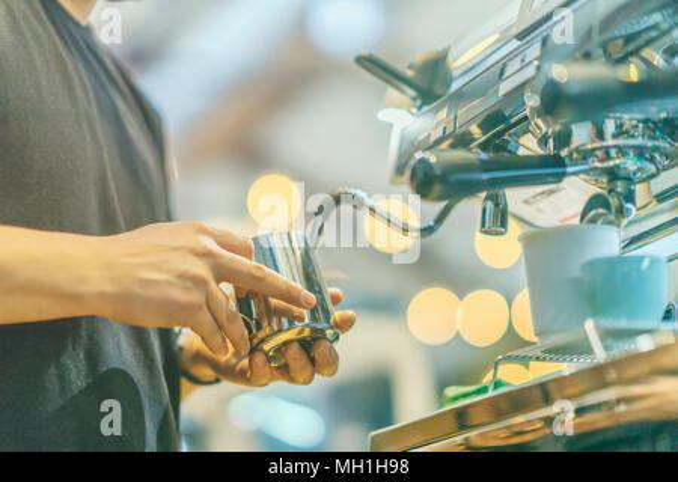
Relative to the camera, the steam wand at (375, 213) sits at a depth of 105.5 cm.
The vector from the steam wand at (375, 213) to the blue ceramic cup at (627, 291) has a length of 27.5 cm.
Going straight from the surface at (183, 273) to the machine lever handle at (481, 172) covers 27.0 cm.
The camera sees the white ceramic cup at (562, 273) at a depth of 97.4 cm.
